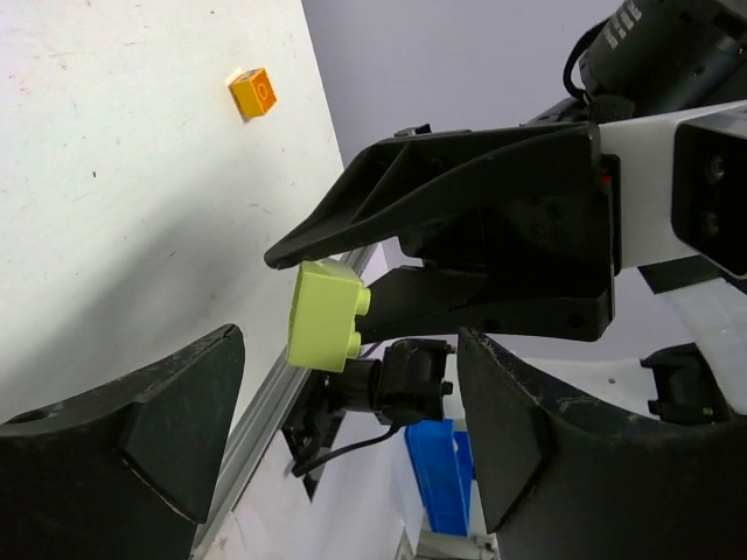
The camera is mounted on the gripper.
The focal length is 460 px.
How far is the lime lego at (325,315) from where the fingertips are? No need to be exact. 0.01m
